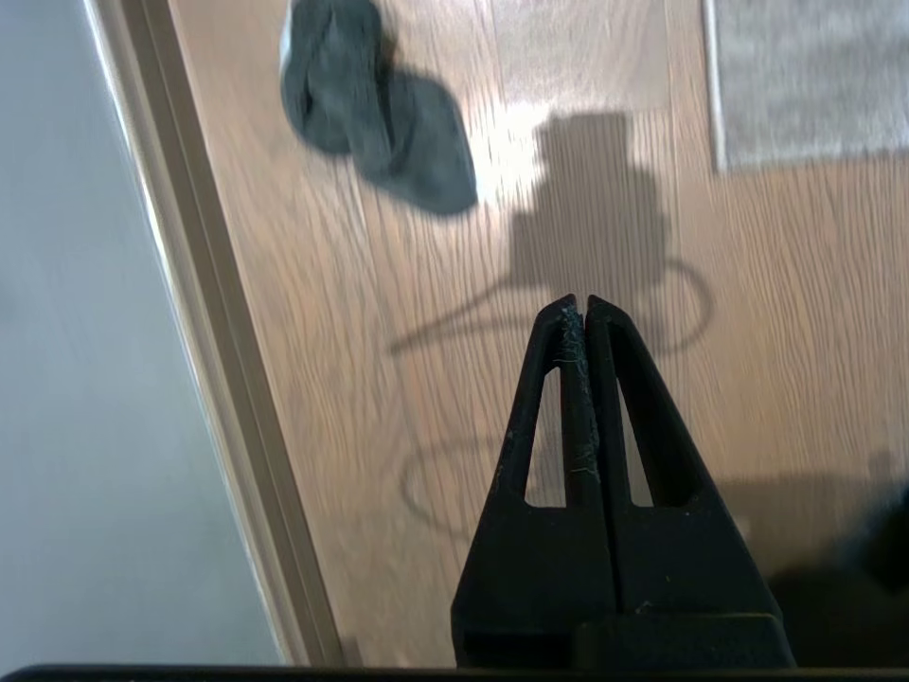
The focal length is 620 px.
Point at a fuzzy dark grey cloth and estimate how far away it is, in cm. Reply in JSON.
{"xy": [370, 112], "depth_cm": 41.3}
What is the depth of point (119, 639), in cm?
37.7
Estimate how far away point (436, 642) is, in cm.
63.8
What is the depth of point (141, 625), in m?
0.395
